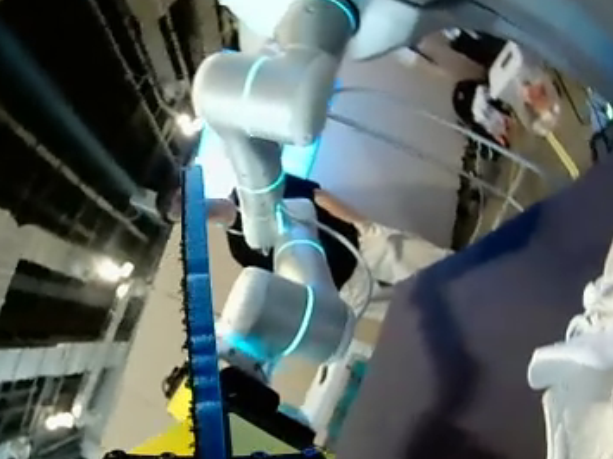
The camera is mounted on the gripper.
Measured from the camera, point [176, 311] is 228 cm away.
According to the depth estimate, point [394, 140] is 257 cm from the camera.
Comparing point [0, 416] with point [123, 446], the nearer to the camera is point [123, 446].
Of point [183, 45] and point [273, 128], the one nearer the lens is point [273, 128].
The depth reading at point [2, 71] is 250 cm.
